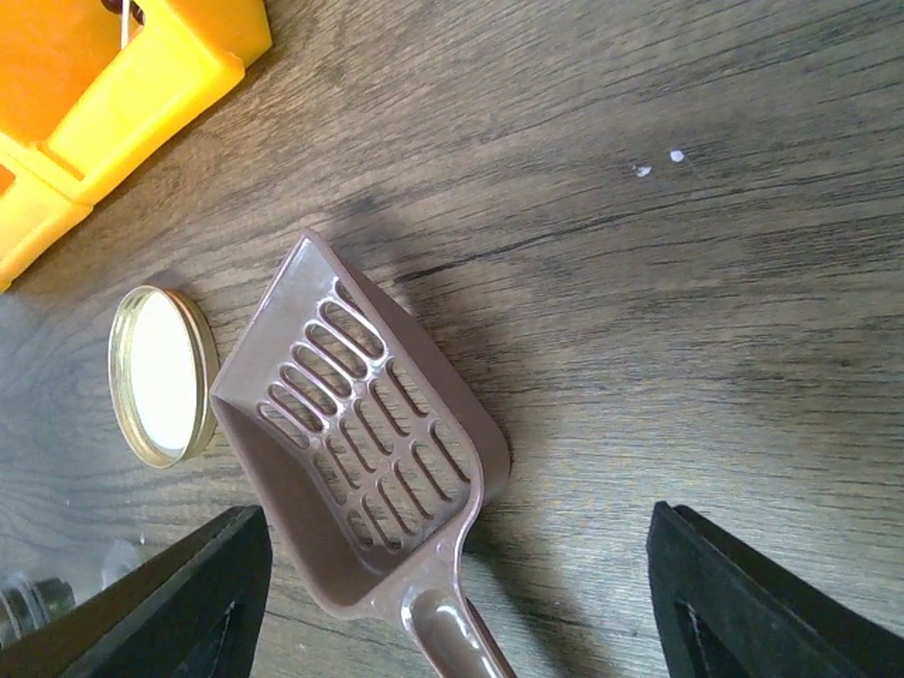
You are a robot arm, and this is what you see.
- Across the image, toward the lid near (164, 363), which way does the brown scoop near (372, 452) need to go? Left or right?
A) right B) left
- B) left
- What's the sideways direction that gets the gripper in line with the orange bin near (89, 106)?
A) left B) right
- A) left
- Does the orange bin near (89, 106) need to move down or up in the image so that it reaches the brown scoop near (372, 452)?
A) up B) down
- B) down
